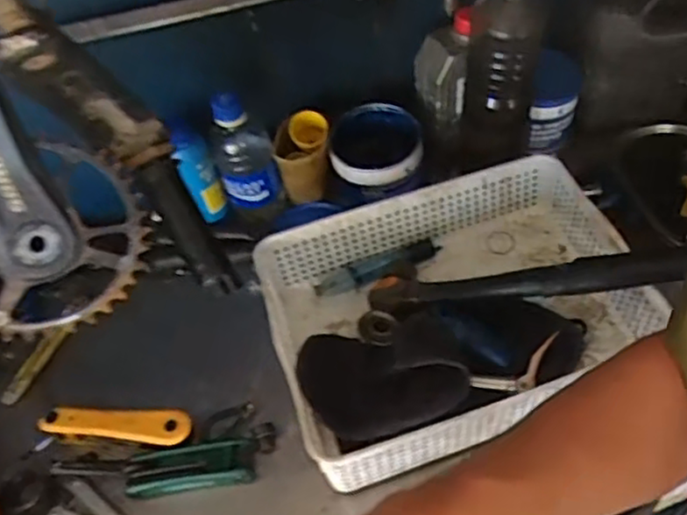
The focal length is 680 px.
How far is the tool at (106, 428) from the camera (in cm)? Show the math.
Edge pixels: (37, 426), (193, 428)
Real span across the view: about 14.0 cm
Span in pixels = sqrt((193 - 37)^2 + (428 - 426)^2) = 156 px
Depth = focal length * real span / span in pixels = 680 * 14.0 / 156 = 61.0 cm
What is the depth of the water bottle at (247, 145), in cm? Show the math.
Edge pixels: (226, 92), (258, 211)
Real span across the view: about 13.1 cm
Span in pixels = sqrt((258 - 226)^2 + (211 - 92)^2) = 123 px
Depth = focal length * real span / span in pixels = 680 * 13.1 / 123 = 72.4 cm
